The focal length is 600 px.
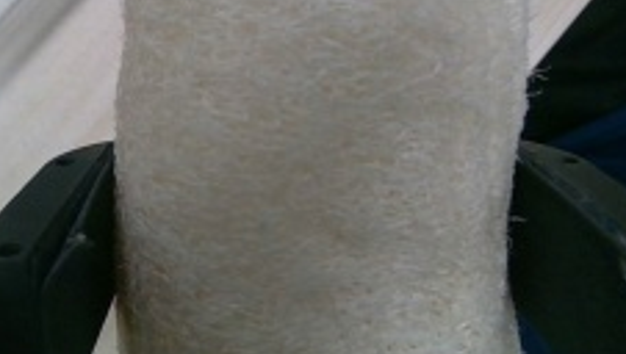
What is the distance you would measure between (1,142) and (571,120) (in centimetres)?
33.4

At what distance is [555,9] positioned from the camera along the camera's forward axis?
32.1 centimetres

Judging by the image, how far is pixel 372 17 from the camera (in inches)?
2.77

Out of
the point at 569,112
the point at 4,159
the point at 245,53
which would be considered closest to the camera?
the point at 245,53

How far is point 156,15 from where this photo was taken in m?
0.072

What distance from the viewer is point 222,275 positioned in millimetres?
77

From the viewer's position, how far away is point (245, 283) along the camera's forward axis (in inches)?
3.01

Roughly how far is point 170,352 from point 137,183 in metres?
0.023

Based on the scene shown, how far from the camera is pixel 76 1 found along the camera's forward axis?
22.8 centimetres

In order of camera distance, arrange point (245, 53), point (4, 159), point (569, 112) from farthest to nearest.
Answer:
point (569, 112) > point (4, 159) > point (245, 53)

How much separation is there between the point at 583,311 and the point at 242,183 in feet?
0.152

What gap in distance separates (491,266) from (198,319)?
4.0cm

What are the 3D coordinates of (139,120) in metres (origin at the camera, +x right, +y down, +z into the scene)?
(-0.023, -0.007, 0.076)

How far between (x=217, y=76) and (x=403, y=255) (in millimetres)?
32

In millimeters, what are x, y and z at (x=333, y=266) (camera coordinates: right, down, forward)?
(2, 11, 76)

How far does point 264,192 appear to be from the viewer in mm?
74

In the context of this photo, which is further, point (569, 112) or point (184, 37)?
point (569, 112)

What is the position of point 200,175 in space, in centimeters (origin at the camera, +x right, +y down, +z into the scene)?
(-1.4, 0.0, 7.5)

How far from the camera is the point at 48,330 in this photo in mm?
66

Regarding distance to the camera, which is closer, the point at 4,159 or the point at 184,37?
the point at 184,37

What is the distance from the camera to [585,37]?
0.393 m

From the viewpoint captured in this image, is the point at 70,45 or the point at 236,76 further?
the point at 70,45
